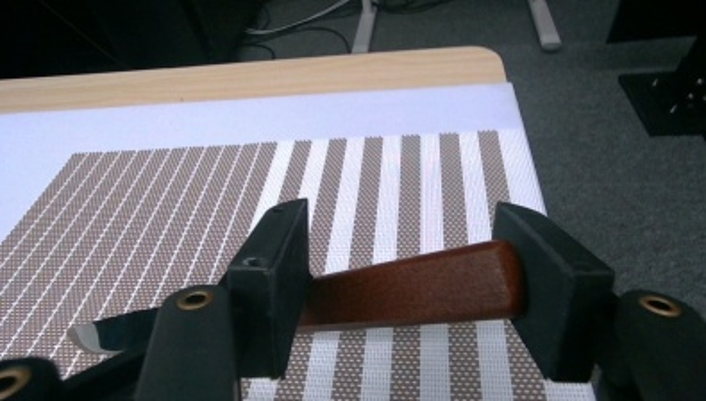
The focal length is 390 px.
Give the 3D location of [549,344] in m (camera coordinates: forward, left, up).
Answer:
(0.075, -0.039, -0.028)

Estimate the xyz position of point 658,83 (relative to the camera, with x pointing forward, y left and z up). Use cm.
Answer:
(127.5, -103.1, 39.5)

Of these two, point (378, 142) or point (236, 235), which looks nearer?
point (236, 235)

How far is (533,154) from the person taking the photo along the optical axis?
1.20 metres

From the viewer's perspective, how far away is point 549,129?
1257 millimetres

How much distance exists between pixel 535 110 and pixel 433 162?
128.0cm

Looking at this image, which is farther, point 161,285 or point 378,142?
point 378,142

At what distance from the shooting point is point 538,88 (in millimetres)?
1393

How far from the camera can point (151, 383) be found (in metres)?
0.05

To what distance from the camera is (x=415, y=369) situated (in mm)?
153

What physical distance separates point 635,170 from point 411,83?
3.674ft

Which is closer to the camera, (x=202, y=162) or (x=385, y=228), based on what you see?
(x=385, y=228)

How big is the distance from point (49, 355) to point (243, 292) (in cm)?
16.9

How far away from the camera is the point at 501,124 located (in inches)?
9.28

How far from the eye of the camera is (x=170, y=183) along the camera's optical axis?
0.800 ft

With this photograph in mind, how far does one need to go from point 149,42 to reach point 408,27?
1078mm

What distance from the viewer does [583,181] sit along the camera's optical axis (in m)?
1.11

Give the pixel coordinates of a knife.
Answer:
(413,296)
